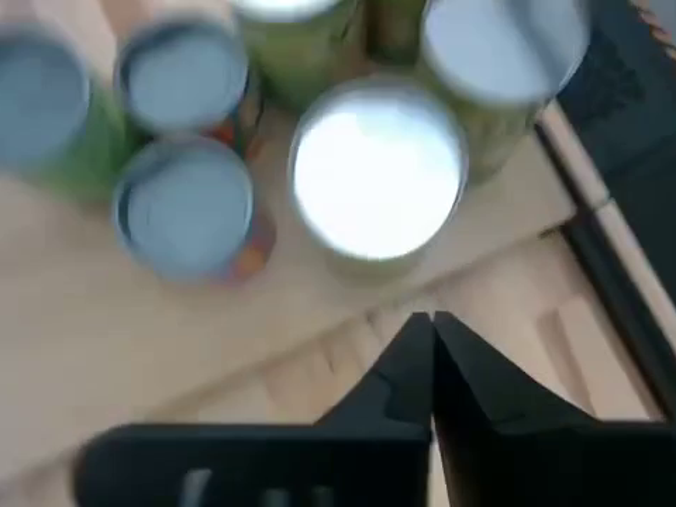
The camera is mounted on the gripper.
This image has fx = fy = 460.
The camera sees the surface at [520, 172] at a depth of 278 millimetres.
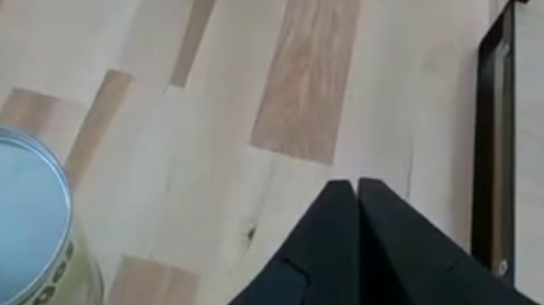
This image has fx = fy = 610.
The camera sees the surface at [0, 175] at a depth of 204 millimetres.
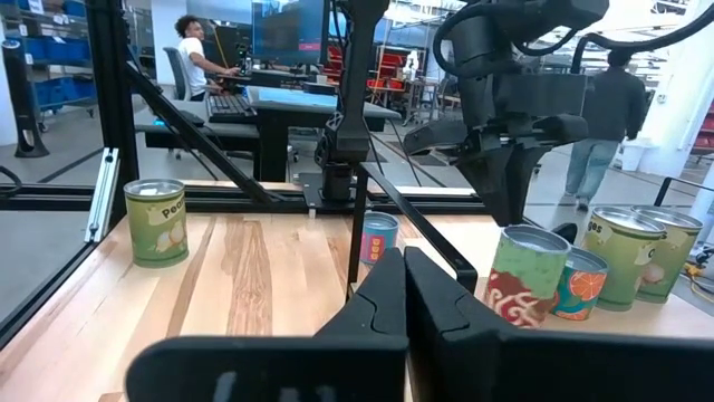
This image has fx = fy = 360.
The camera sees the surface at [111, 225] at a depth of 541 millimetres.
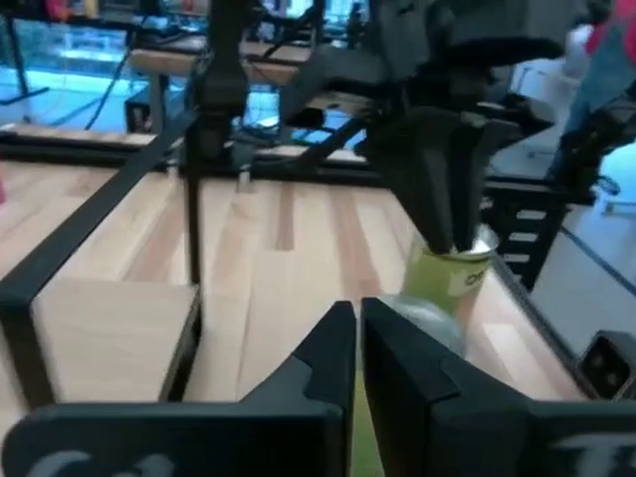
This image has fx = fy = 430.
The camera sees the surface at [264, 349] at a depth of 350 millimetres.
